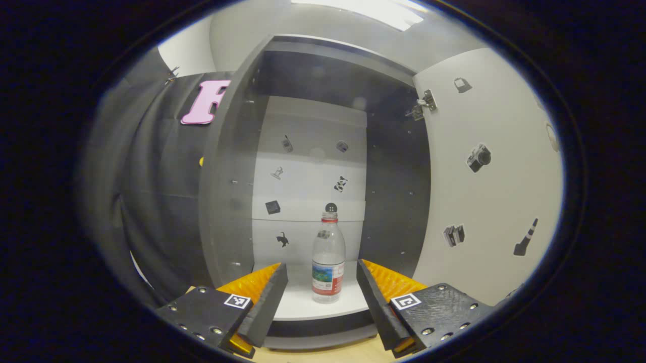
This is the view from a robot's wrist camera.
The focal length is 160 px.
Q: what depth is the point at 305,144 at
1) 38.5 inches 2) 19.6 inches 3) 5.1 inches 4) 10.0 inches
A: 2
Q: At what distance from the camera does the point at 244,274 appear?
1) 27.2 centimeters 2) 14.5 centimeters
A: 1
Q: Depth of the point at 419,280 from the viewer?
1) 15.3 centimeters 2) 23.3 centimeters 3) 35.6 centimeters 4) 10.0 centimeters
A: 2
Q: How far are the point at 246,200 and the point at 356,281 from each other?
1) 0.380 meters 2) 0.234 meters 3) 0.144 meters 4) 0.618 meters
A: 1
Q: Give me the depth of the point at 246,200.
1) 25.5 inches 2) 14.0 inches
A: 2
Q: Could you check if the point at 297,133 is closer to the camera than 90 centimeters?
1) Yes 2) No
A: 1
